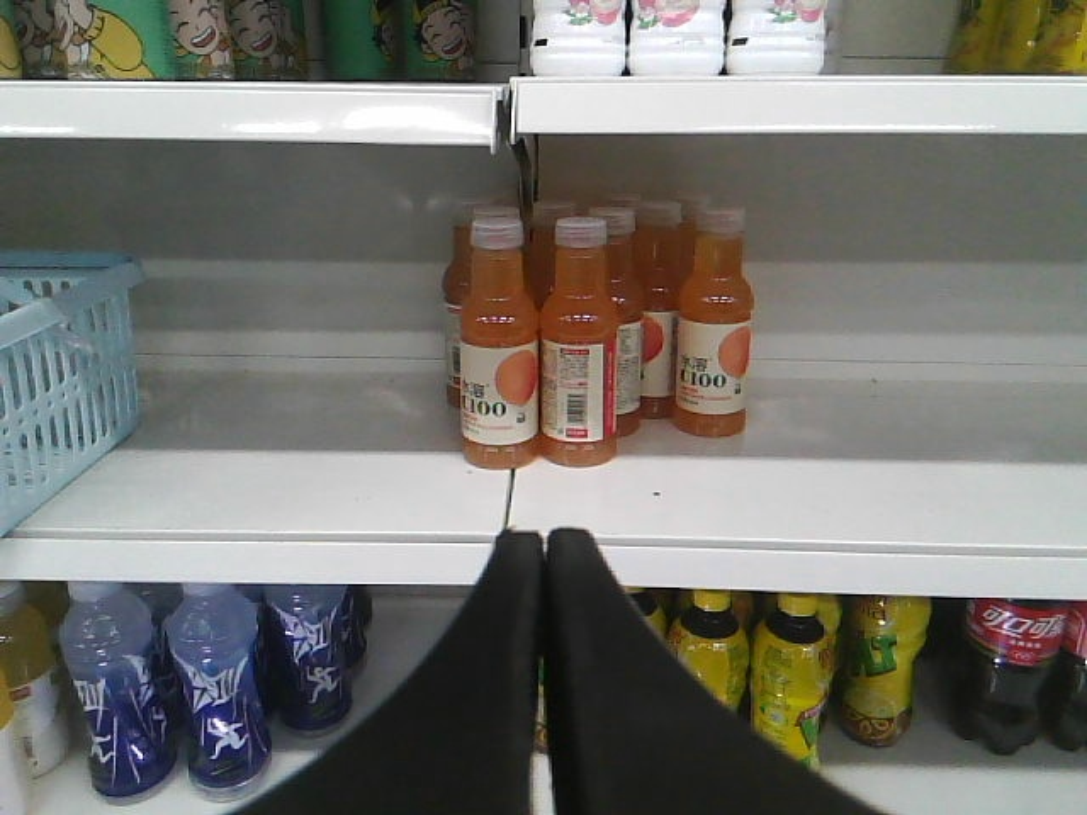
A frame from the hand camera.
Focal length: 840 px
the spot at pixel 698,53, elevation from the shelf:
0.313 m
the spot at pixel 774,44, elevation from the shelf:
0.318 m
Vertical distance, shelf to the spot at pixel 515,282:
0.150 m
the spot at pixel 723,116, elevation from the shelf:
0.279 m
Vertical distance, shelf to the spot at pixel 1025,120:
0.278 m
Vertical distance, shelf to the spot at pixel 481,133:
0.270 m
